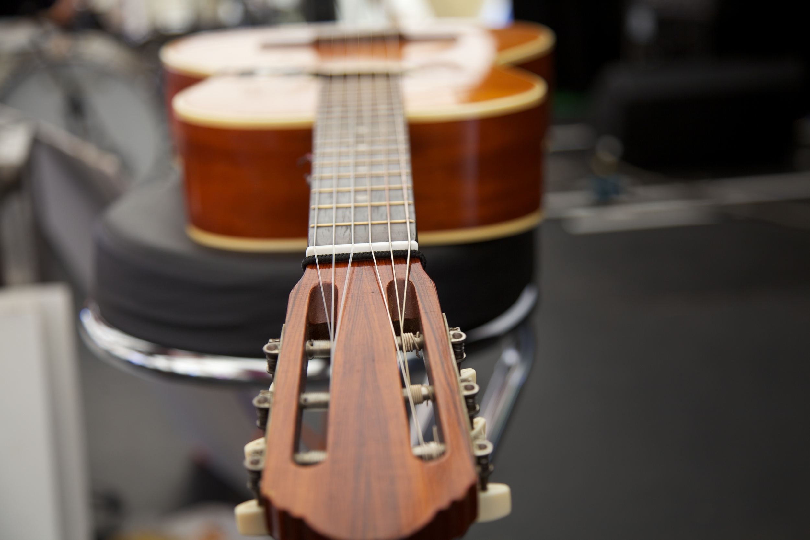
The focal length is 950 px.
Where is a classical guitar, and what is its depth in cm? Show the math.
Location: (281, 112)
Edges: (174, 132), (543, 125)
Size in pixels = √((543 − 174)² + (132 − 125)²) = 369 px
True size ≈ 25.9 cm
Depth = focal length × true size ÷ size in pixels = 950 × 25.9 ÷ 369 = 66.7 cm
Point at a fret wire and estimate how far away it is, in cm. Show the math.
Location: (364, 223)
Edges: (309, 225), (415, 220)
Size in pixels = √((415 − 309)² + (225 − 220)²) = 106 px
True size ≈ 5.5 cm
Depth = focal length × true size ÷ size in pixels = 950 × 5.5 ÷ 106 = 49.3 cm
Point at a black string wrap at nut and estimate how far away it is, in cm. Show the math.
Location: (366, 258)
Edges: (301, 262), (424, 256)
Size in pixels = √((424 − 301)² + (262 − 256)²) = 123 px
True size ≈ 6.1 cm
Depth = focal length × true size ÷ size in pixels = 950 × 6.1 ÷ 123 = 47.1 cm
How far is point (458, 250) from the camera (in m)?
0.65
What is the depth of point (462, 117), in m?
0.64
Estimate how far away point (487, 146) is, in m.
0.65
